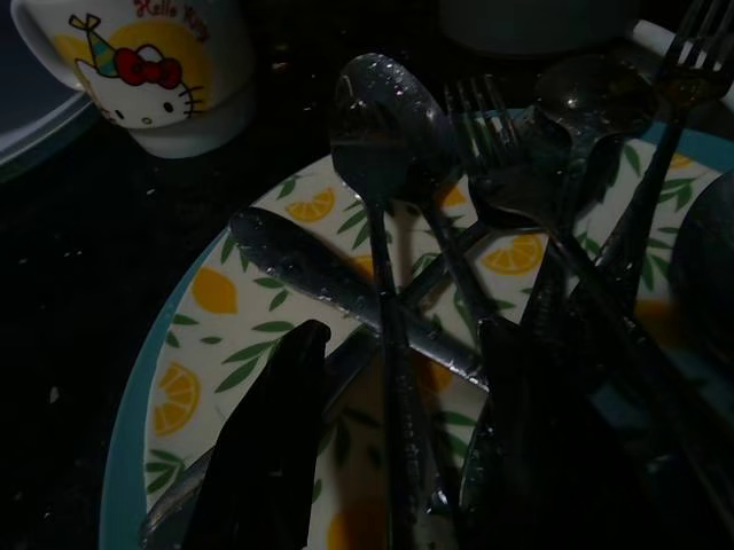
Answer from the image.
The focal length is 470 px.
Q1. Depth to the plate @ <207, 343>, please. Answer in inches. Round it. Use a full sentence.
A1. The plate @ <207, 343> is at a depth of 6 inches.

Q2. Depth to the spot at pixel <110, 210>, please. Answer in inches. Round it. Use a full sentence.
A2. The spot at pixel <110, 210> is at a depth of 9 inches.

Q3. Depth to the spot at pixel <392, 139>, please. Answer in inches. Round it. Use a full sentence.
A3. The spot at pixel <392, 139> is at a depth of 6 inches.

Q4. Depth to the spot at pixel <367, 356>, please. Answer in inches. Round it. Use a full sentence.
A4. The spot at pixel <367, 356> is at a depth of 5 inches.

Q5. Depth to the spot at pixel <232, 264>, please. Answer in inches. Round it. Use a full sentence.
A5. The spot at pixel <232, 264> is at a depth of 6 inches.

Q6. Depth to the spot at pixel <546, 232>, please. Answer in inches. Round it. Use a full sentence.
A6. The spot at pixel <546, 232> is at a depth of 6 inches.

